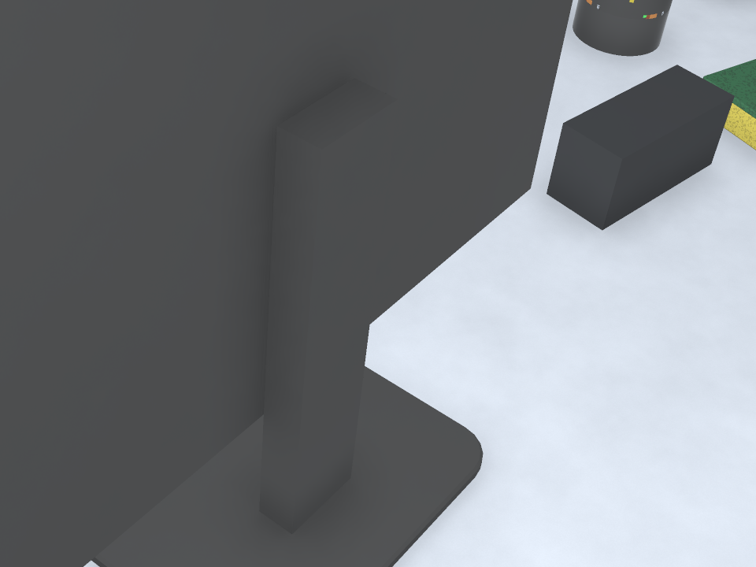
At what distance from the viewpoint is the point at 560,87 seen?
109.8cm

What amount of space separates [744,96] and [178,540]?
655 mm

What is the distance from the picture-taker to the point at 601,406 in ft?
2.62

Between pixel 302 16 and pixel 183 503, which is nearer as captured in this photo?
pixel 302 16

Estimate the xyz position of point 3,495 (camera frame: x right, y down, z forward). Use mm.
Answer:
(-151, 86, 483)

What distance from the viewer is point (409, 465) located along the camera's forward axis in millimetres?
733

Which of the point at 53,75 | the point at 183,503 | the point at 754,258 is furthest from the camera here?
the point at 754,258

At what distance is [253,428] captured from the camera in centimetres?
74.3

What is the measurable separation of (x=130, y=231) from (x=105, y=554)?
265mm

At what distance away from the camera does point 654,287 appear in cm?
89.7

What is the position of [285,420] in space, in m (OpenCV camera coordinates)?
(-0.049, 0.072, 0.630)

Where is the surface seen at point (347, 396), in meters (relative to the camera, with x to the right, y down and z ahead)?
(-0.017, 0.062, 0.658)

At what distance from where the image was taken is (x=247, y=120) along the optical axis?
0.50m

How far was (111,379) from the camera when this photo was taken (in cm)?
50.8

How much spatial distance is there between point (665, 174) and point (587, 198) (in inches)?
3.03

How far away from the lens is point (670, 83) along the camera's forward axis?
987 millimetres

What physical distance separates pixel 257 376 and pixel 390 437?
15.6cm

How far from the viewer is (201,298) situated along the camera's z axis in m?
0.54

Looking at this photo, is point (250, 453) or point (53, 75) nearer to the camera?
point (53, 75)

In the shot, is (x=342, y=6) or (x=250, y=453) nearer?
(x=342, y=6)

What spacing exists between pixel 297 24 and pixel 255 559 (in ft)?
1.04

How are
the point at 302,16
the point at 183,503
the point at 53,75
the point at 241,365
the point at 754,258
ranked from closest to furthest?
1. the point at 53,75
2. the point at 302,16
3. the point at 241,365
4. the point at 183,503
5. the point at 754,258

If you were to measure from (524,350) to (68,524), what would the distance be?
1.273 feet
